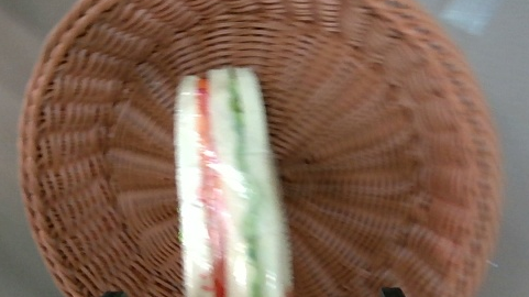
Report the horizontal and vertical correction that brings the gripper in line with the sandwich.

0.6 in to the left, 0.3 in up

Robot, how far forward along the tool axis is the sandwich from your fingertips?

2.1 in

